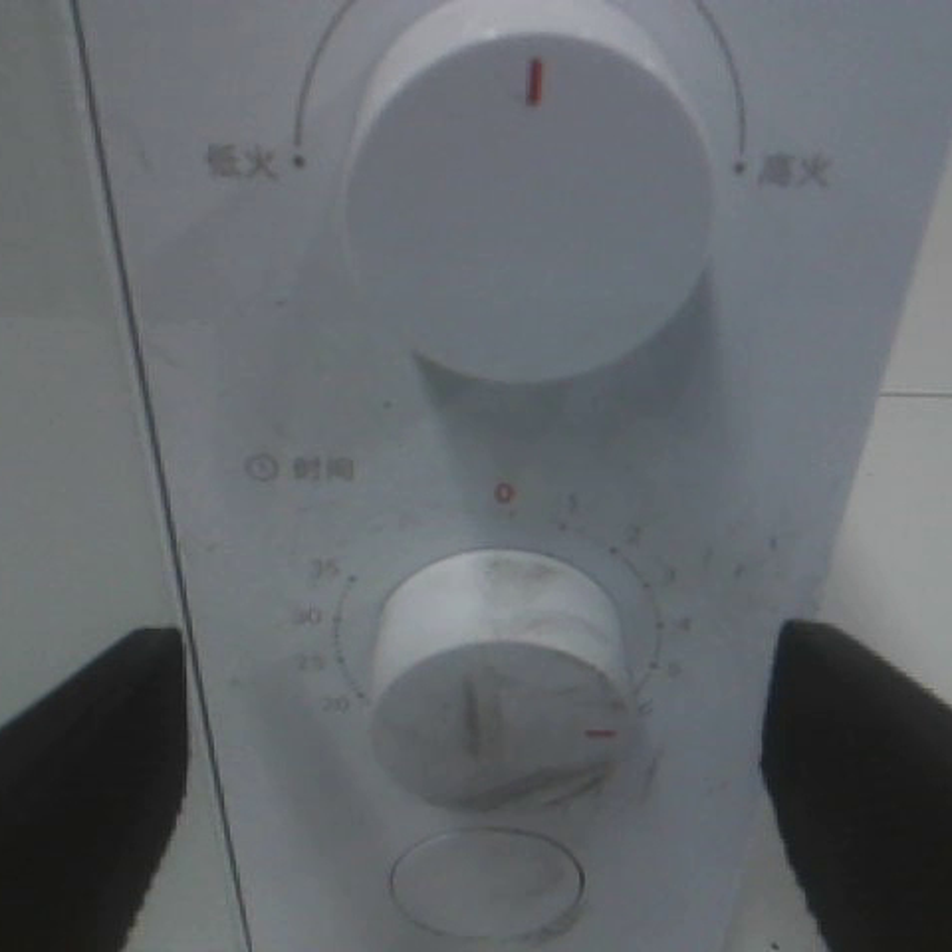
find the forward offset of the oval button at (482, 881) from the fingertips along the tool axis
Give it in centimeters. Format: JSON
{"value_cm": 5}

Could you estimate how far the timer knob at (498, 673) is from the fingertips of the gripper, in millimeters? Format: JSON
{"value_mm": 16}

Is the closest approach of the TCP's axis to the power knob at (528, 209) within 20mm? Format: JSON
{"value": false}

